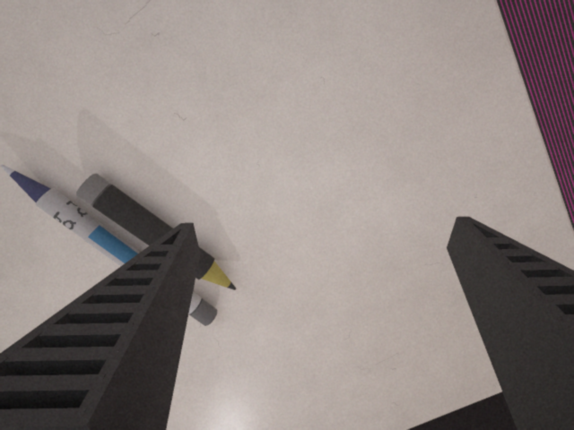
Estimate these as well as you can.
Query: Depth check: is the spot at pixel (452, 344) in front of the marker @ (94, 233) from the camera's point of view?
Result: no
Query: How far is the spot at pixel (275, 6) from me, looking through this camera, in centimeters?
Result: roughly 17.0 centimeters
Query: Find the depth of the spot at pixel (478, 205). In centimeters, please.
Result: roughly 21.5 centimeters
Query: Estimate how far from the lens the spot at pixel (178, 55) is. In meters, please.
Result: roughly 0.178 meters
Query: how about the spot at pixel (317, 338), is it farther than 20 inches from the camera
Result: no
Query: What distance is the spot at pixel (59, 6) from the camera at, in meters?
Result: roughly 0.169 meters
